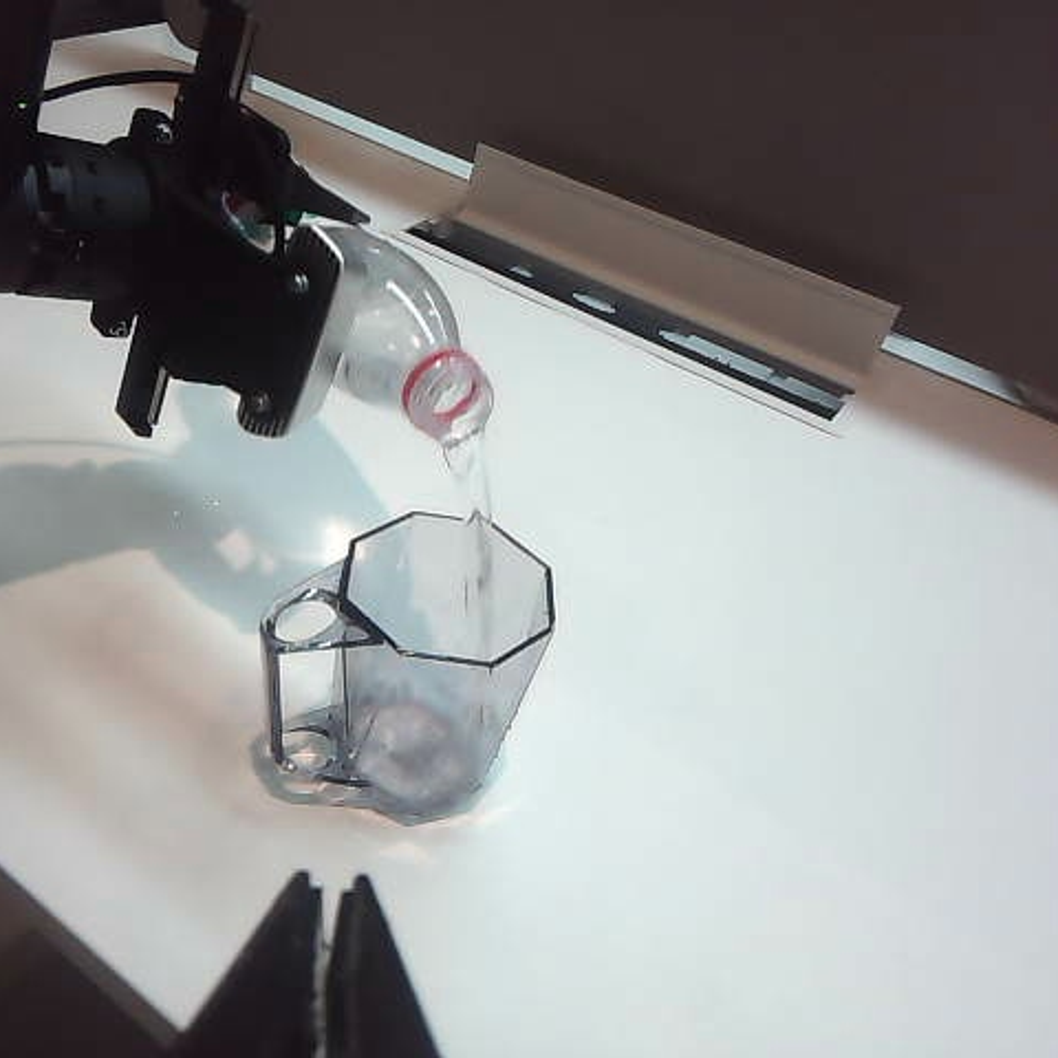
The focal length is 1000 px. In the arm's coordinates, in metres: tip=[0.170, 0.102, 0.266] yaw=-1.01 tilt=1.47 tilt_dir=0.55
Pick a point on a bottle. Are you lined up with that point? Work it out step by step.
Bottle: pixel (406, 362)
Spot straight below the gripper: below the picture
Gap right in the picture ~ 0.010 m
Gap up in the picture ~ 0.268 m
Picture right, in the arm's axes = (cos(yaw), sin(yaw)) = (cos(-1.01), sin(-1.01)) = (0.532, -0.847)
Picture up, in the arm's axes = (-sin(yaw), cos(yaw)) = (0.847, 0.532)
Move = gap right * picture right + gap up * picture up = 0.010 * (0.532, -0.847) + 0.268 * (0.847, 0.532) = (0.232, 0.134) m
New position = tip + move = (0.170, 0.102) + (0.232, 0.134) = (0.402, 0.236) m
Distance to move = sqrt(0.232**2 + 0.134**2) = 0.268 m
Lined up (within 0.02 m)? 0.268 >= 0.02, so no
